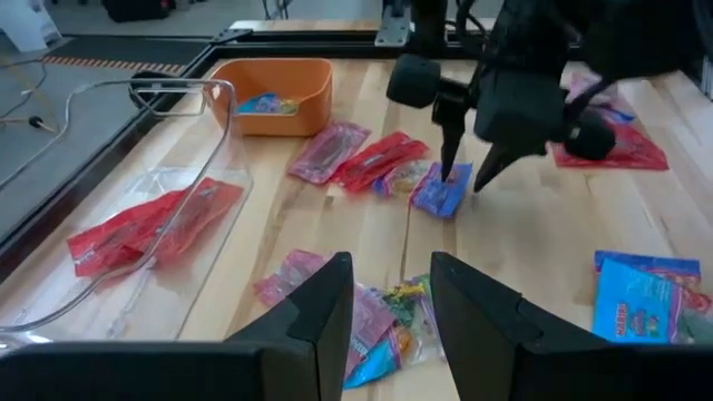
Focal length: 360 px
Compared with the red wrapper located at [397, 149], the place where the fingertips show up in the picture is lower.
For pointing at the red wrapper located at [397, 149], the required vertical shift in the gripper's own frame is down.
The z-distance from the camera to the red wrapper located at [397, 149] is 41 cm.
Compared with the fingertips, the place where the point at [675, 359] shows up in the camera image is lower.
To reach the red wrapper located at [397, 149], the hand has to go right.
